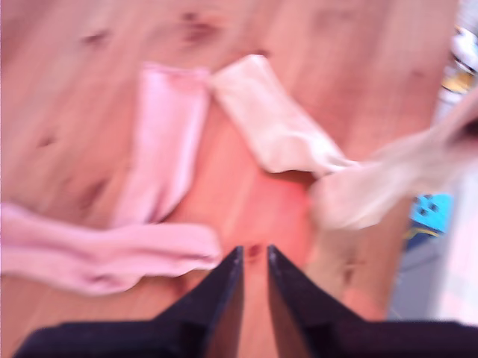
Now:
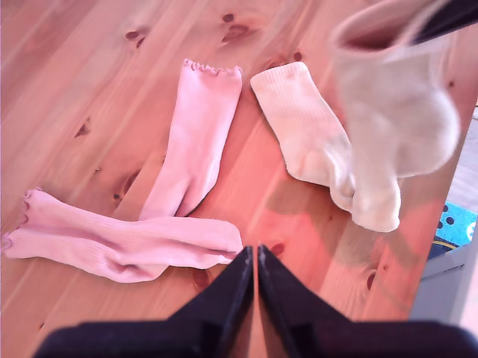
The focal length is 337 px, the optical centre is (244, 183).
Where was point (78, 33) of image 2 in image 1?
[35, 40]
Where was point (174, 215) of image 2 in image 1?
[147, 221]
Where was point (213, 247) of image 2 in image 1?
[187, 253]
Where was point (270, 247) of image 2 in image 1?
[246, 247]
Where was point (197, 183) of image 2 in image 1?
[168, 187]
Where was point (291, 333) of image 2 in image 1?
on the gripper
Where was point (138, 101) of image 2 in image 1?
[102, 106]
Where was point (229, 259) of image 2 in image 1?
[205, 263]
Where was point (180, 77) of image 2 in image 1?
[144, 80]
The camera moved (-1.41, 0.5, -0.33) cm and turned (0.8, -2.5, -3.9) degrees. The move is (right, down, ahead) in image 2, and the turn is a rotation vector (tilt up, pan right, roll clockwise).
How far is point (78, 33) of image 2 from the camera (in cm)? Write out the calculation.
Same point in image 1: (35, 40)
Lens distortion: small
With the camera's turn undone = (35, 40) rotated by (-0.8, 2.5, 3.9) degrees = (66, 36)
Parallax in x = 66 - 78 = -12 px
Pixels from centre = 66 - 244 = -178 px
Depth = (focal length * move right - pixels from centre * move ahead) / parallax = (337 * (-1.41) - (-178) * (-0.33)) / (-12) = (-475.17 - 58.74) / (-12) = -533.91 / (-12) = 44.5 cm
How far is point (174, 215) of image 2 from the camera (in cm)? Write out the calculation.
Same point in image 1: (147, 221)
Lens distortion: small
With the camera's turn undone = (147, 221) rotated by (-0.8, 2.5, 3.9) degrees = (160, 219)
Parallax in x = 160 - 174 = -14 px
Pixels from centre = 160 - 244 = -84 px
Depth = (focal length * move right - pixels from centre * move ahead) / parallax = (337 * (-1.41) - (-84) * (-0.33)) / (-14) = (-475.17 - 27.72) / (-14) = -502.89 / (-14) = 35.9 cm
